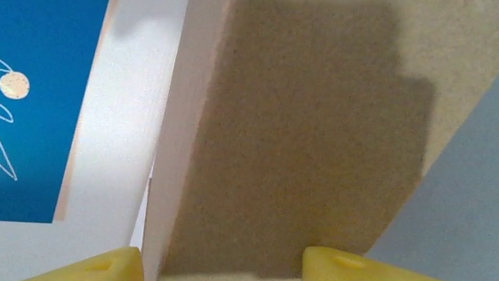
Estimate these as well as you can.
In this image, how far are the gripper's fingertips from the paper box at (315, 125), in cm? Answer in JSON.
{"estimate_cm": 4.6}

